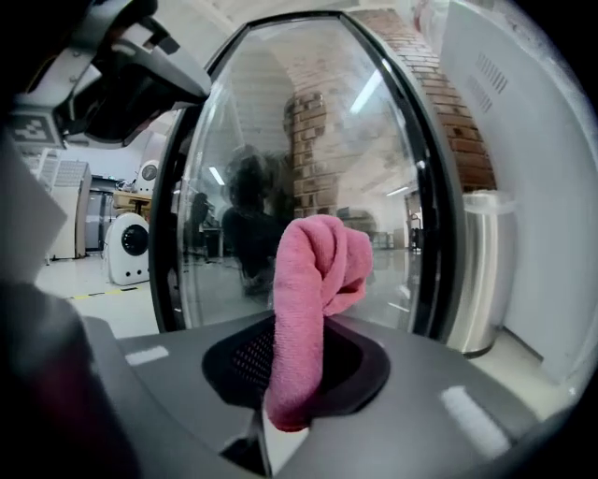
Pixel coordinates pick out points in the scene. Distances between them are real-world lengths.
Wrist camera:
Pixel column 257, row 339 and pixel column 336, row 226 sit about 3 inches from each other.
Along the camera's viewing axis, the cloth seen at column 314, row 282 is 3 inches out.
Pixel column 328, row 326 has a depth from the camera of 3 inches.
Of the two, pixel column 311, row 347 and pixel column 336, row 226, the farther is pixel column 336, row 226.
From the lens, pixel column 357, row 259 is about 4 inches away.
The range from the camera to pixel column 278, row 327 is 3 inches.
